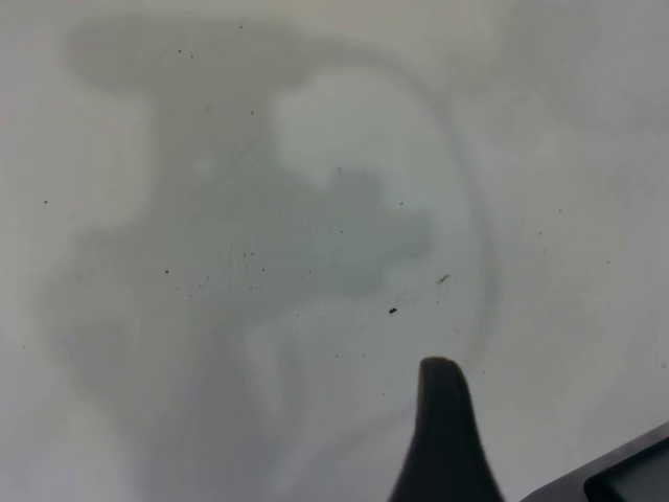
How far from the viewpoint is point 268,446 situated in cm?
31.5

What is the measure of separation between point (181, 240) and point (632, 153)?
0.717 feet

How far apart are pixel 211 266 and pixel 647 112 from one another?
21.9 cm

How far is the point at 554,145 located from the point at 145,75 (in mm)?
186

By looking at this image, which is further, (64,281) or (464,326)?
(464,326)

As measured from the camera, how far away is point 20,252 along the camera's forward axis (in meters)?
0.270

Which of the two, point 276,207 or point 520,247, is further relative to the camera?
point 520,247

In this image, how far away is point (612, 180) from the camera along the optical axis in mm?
315

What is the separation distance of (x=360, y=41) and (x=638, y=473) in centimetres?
28.0

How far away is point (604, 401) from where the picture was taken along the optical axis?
34.7 cm

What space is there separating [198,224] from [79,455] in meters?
0.121

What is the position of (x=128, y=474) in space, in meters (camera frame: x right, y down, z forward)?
(-0.101, 0.102, 0.304)

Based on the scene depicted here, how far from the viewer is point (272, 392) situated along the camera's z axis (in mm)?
308

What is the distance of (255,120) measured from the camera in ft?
0.903

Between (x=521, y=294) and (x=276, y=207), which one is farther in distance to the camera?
(x=521, y=294)

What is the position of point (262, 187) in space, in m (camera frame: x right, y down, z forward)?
(-0.035, -0.031, 0.283)

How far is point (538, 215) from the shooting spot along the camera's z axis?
312mm

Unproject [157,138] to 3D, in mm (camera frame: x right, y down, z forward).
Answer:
(-77, -50, 269)

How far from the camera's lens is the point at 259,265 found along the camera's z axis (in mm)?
291

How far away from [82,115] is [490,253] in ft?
0.633

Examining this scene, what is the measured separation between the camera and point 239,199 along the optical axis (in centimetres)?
28.2
